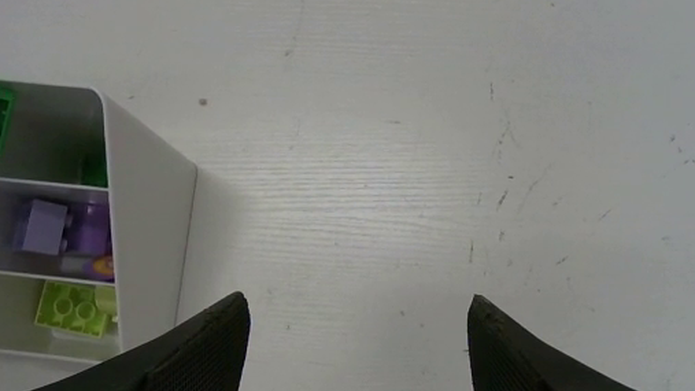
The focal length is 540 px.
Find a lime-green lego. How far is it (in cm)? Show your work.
Position in the image: (66, 307)
Edge pixels: (40, 300), (107, 314)
Size in pixels = sqrt((107 - 40)**2 + (314 - 300)**2) = 68 px
True size ~ 4.8 cm
Depth = focal length * true size / size in pixels = 540 * 4.8 / 68 = 38.1 cm
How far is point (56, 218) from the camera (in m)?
0.33
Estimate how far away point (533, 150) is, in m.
0.39
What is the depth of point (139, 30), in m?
0.41
